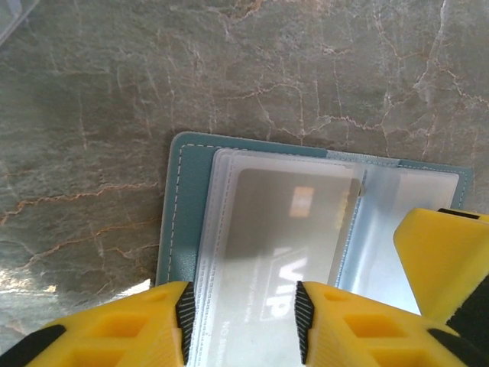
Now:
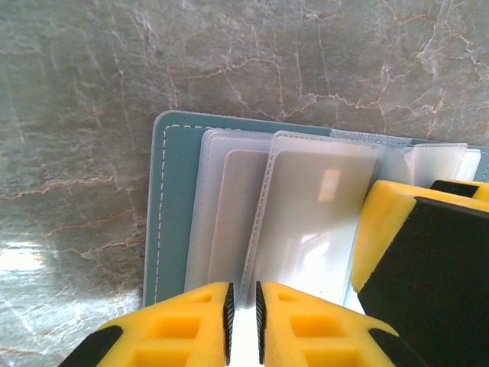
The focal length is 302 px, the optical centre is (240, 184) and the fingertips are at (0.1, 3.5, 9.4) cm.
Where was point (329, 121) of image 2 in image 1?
[341, 139]
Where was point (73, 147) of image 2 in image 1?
[127, 155]
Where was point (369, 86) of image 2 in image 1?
[374, 111]
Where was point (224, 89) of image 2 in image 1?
[255, 109]
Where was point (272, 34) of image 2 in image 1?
[296, 64]
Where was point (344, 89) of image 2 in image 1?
[353, 112]
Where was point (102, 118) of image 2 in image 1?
[153, 130]
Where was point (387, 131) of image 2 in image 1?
[389, 150]
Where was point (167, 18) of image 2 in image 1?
[213, 48]
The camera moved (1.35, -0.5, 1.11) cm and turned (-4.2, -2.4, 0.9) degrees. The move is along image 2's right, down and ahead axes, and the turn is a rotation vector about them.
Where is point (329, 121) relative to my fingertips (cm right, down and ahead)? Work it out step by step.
Same point in image 1: (341, 139)
Lens distortion: small
Without the rotation = (341, 139) rotated by (4.2, 2.4, -0.9) degrees = (356, 113)
Disparity in x = 356 - 329 = 27 px
Pixels from centre = 356 - 240 = 116 px
Depth = (focal length × move right - pixels from centre × move ahead) / disparity = (302 × 1.35 - 116 × 1.11) / 27 = (407.7 - 128.76) / 27 = 278.94 / 27 = 10.3 cm
Right of the camera = (x - centre x) × depth / focal length = (329 - 240) × 10.3 / 302 = 3.0 cm
Down from the camera = (y - centre y) × depth / focal length = (121 - 184) × 10.3 / 302 = -2.1 cm
Offset = (right, down, depth) - fingertips = (3.0, -2.1, 10.3) - (0.1, 3.5, 9.4) = (2.9, -5.6, 0.9) cm
Would the fingertips close on that exact spot? no
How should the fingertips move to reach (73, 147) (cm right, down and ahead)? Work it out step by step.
Same point in image 1: (127, 155)
Lens distortion: small
Without the rotation = (127, 155) rotated by (4.2, 2.4, -0.9) degrees = (140, 135)
Disparity in x = 140 - 73 = 67 px
Pixels from centre = 140 - 240 = -100 px
Depth = (focal length × move right - pixels from centre × move ahead) / disparity = (302 × 1.35 - (-100) × 1.11) / 67 = (407.7 - (-111)) / 67 = 518.7 / 67 = 7.7 cm
Right of the camera = (x - centre x) × depth / focal length = (73 - 240) × 7.7 / 302 = -4.3 cm
Down from the camera = (y - centre y) × depth / focal length = (147 - 184) × 7.7 / 302 = -0.9 cm
Offset = (right, down, depth) - fingertips = (-4.3, -0.9, 7.7) - (0.1, 3.5, 9.4) = (-4.4, -4.4, -1.7) cm
Would the fingertips close on that exact spot? no
